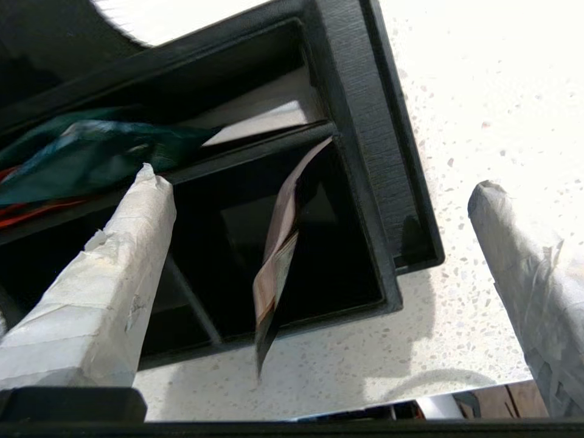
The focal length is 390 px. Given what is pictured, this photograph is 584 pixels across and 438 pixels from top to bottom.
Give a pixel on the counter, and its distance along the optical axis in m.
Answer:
(508, 91), 0.196 m

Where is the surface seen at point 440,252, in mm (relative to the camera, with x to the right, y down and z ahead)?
(79, 18, 208)

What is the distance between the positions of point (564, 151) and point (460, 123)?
0.180 feet

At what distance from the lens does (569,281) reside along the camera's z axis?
0.078 meters

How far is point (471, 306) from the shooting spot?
0.230 m

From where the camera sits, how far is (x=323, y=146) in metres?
0.135

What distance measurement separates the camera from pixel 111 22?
188mm

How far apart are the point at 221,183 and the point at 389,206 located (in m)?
0.089

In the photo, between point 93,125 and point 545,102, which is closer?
point 93,125

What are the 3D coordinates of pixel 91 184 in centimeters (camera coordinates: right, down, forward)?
(-7.2, -1.3, 14.0)

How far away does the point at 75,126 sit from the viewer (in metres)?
0.121

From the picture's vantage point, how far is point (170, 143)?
14.4 cm

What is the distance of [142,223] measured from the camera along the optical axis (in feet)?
0.326

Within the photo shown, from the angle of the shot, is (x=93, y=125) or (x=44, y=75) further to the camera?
(x=44, y=75)

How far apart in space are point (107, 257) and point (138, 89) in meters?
0.067

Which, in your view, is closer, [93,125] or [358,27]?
[93,125]

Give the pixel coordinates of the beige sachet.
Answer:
(278, 243)

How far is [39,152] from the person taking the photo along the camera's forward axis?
124mm
